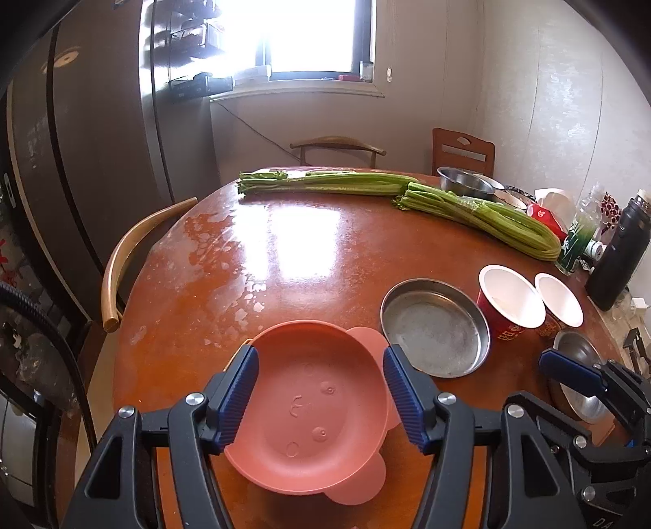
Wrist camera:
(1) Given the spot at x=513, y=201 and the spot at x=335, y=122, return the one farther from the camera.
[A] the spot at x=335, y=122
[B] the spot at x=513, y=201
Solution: A
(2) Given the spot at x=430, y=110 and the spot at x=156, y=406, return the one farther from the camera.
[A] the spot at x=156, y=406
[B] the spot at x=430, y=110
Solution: B
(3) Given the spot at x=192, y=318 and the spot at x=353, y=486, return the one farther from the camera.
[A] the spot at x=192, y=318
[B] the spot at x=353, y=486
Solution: A
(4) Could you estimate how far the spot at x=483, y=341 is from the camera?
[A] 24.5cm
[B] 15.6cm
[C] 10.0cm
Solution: A
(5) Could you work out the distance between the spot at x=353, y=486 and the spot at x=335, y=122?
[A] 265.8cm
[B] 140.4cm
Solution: B
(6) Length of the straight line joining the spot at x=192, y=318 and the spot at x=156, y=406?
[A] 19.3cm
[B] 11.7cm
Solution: B
